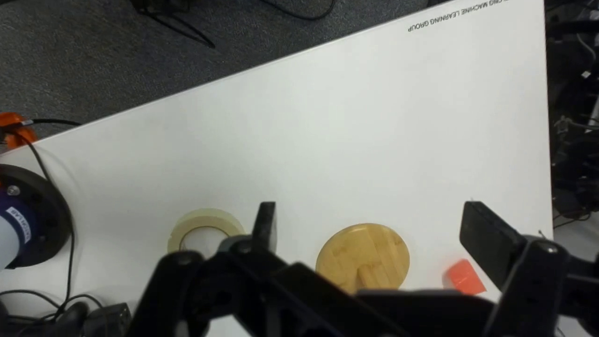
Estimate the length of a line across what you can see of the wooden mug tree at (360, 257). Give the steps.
Real size ≈ 16.1 cm
Edge pixels: (316, 263), (409, 252)
Size in the image = sqrt((409 - 316)^2 + (263 - 252)^2) = 94 px
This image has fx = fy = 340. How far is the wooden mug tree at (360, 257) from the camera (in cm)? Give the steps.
Distance from the camera = focal length * real size / size in the image = 340 * 16.1 / 94 = 58.2 cm
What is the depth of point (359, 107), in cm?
50.3
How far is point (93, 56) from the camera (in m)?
1.135
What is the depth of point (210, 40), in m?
1.150
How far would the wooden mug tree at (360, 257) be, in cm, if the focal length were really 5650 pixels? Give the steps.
Distance from the camera = focal length * real size / size in the image = 5650 * 16.1 / 94 = 967.7 cm
